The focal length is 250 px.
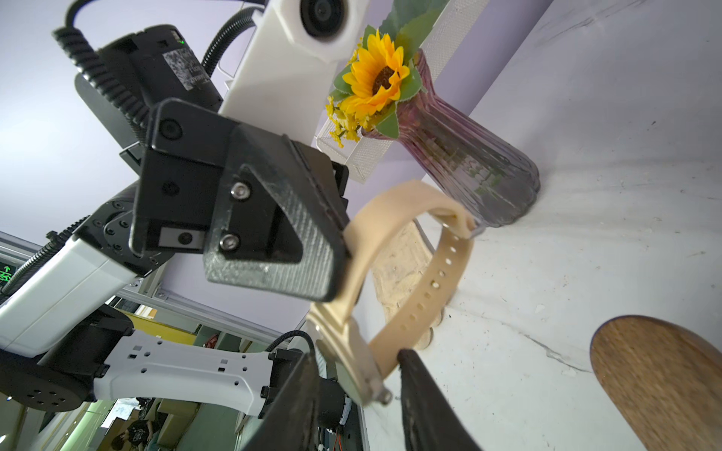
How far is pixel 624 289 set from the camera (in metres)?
0.21

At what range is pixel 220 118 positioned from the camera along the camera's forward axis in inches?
4.17

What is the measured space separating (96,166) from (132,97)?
1.761 feet

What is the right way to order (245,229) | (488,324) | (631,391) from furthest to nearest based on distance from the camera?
(488,324)
(631,391)
(245,229)

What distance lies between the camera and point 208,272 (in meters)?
0.11

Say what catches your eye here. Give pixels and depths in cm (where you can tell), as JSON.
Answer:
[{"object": "gold case", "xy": [352, 359], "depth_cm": 6.9}, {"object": "sunflower", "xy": [383, 76]}]

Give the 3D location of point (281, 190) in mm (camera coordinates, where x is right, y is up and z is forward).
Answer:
(-26, 9, 87)

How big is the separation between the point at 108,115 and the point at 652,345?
331mm

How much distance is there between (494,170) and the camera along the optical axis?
29.8 centimetres

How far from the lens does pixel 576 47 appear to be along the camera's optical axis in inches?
14.36

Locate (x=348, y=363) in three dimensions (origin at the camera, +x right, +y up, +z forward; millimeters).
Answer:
(-2, -37, 69)

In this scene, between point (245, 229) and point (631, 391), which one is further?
point (631, 391)

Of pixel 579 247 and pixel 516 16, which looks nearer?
pixel 579 247

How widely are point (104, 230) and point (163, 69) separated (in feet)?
0.41

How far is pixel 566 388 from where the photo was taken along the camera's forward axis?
0.702 ft

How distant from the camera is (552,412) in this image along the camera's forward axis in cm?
21.5

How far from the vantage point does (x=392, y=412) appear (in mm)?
348

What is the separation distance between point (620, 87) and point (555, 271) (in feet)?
0.70
